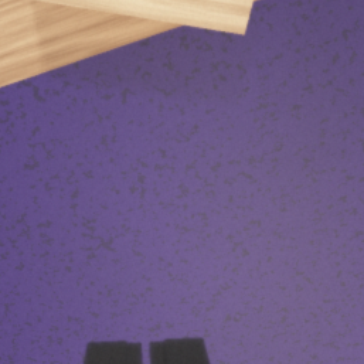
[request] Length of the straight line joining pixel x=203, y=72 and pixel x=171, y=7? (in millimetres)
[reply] about 52 mm
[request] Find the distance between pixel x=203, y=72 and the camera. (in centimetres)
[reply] about 24.9 cm
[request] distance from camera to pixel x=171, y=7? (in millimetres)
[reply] about 199 mm
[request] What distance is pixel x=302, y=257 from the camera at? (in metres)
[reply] about 0.300 m
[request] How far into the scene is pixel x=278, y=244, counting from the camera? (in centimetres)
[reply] about 29.5 cm
